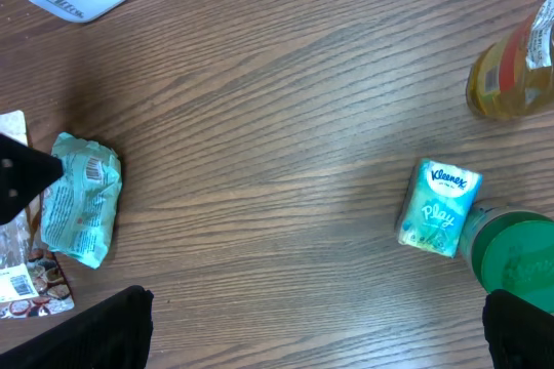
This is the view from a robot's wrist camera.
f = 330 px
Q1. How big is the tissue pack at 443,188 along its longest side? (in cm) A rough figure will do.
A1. Around 7 centimeters, longest side.

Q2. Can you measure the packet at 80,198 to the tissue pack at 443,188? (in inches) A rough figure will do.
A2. About 14 inches apart.

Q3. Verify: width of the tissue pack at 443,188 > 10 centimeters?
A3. no

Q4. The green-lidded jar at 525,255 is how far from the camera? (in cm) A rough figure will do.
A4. 21 centimeters.

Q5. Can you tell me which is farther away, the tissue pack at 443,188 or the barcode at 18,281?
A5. Looks like the barcode.

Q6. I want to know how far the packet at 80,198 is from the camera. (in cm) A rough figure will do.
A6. The camera is 34 centimeters from the packet at 80,198.

